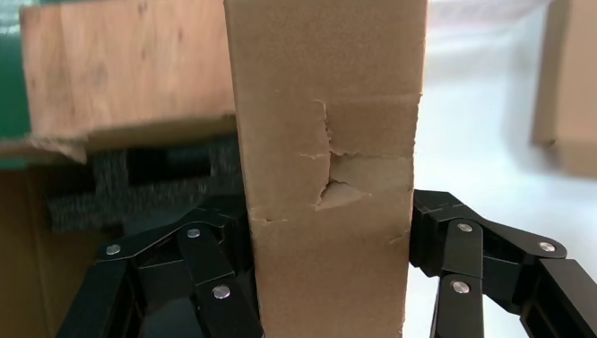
How long would a straight line from the point at (262, 274) to the small box at (327, 154) be? A rough figure will do.
The point at (262, 274) and the small box at (327, 154) are 50 millimeters apart.

For the point at (262, 274) and the point at (15, 271), whose distance to the camera is larger?
Of the point at (262, 274) and the point at (15, 271), the camera is farther from the point at (15, 271).

The point at (60, 193) vs the small box at (327, 154): is the first one nearer the camera? Return a boolean.
false

